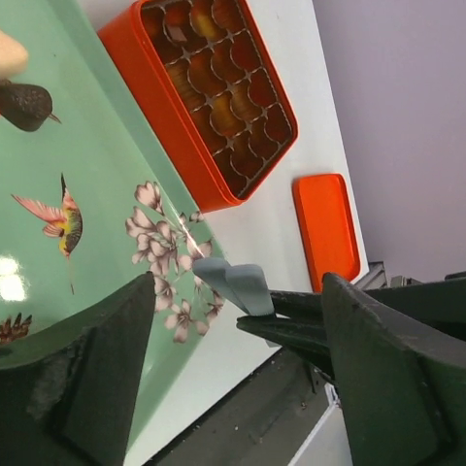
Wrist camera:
Operator: right or left: the flowery green tray at x=50, y=216 position relative to gripper in the photo?
Robot: left
Operator: As seen in the frame, should the flowery green tray at x=50, y=216 be carried up or down to reach the orange box at x=191, y=58?
Robot: up
Operator: Relative to the gripper, is the orange box at x=191, y=58 on the right or the left in this photo?
Robot: left
